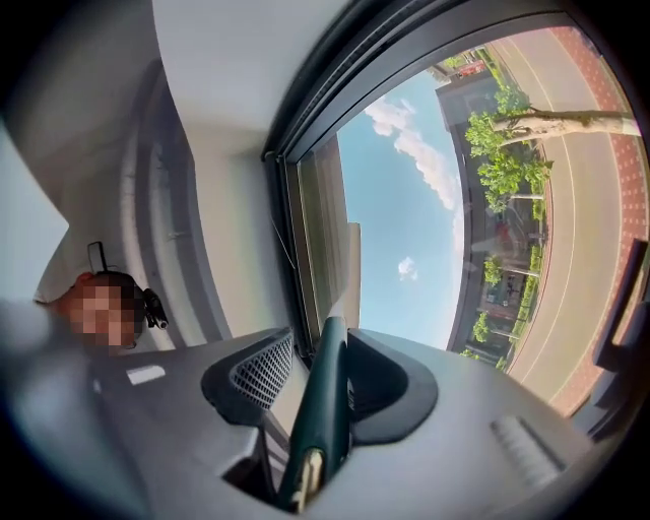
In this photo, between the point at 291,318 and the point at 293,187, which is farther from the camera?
the point at 291,318

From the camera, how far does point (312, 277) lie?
539 millimetres

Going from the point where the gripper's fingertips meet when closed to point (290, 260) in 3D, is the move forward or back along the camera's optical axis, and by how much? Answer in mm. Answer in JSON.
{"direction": "forward", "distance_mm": 369}

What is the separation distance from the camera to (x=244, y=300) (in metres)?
0.521

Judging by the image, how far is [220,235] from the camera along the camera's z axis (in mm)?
463

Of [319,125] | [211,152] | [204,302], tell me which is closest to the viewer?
[319,125]

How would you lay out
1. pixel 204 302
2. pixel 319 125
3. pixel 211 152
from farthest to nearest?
pixel 204 302
pixel 211 152
pixel 319 125

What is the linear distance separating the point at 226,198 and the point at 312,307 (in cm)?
48.8

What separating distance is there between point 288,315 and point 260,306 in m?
0.129

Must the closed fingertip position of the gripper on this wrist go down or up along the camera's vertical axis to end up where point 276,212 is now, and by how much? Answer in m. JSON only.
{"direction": "up", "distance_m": 0.188}

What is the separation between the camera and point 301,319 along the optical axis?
0.527 meters

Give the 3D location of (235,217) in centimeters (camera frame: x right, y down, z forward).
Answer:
(-31.3, -13.1, 48.2)

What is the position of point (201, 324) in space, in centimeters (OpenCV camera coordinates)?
(-60.5, 33.9, 59.5)

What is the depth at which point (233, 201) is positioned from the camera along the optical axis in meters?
0.471

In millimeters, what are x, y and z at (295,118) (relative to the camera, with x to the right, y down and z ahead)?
(-68, -307, 273)

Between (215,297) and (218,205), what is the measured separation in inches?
12.72

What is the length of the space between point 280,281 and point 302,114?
0.537 m

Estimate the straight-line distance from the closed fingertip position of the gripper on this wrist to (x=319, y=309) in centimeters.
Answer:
49.9

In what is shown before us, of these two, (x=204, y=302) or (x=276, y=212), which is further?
(x=204, y=302)

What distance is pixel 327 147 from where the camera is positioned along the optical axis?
15.42 inches

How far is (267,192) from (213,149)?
0.236 metres

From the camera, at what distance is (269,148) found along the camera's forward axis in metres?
0.418

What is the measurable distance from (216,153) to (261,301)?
0.551m

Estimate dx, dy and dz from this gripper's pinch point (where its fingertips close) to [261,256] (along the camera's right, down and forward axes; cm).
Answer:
(-22.8, -4.9, 43.6)

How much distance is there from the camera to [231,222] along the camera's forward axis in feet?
1.562

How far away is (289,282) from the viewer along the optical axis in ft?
1.674

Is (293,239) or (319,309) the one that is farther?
(319,309)
